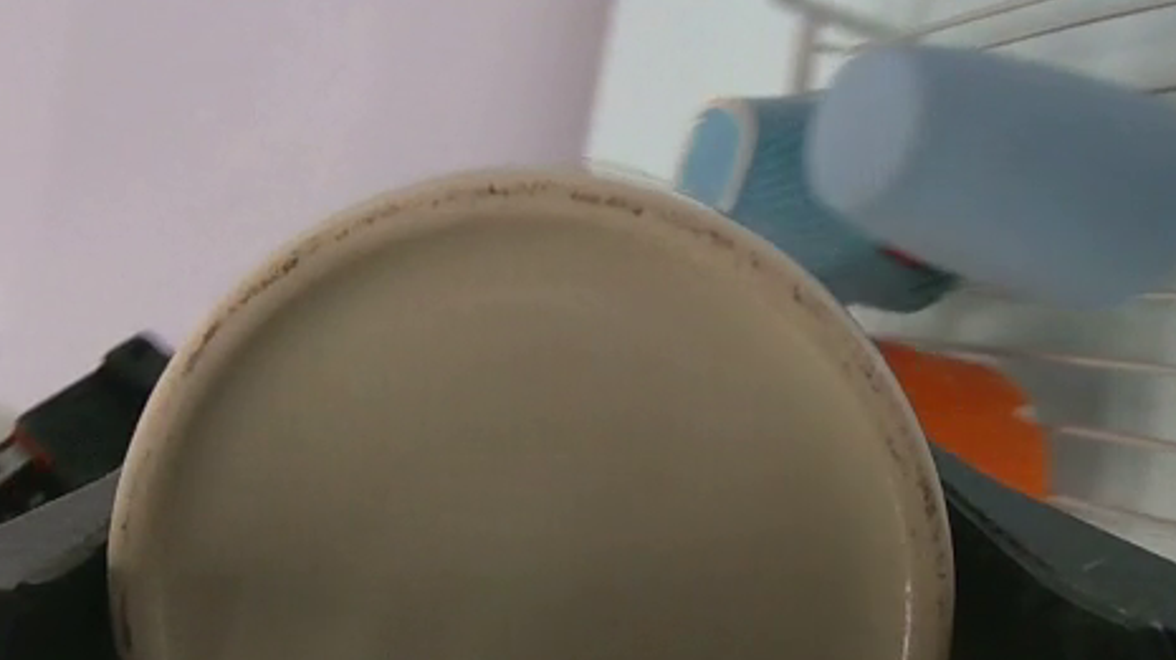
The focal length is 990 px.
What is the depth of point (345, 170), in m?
0.881
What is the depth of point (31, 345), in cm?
78.5
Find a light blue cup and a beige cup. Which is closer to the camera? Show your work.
Light blue cup: at (744, 150), depth ≈ 36.4 cm
Beige cup: at (532, 550), depth ≈ 8.6 cm
Comparison: 8.6 < 36.4
Answer: beige cup
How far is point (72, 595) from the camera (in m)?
0.082
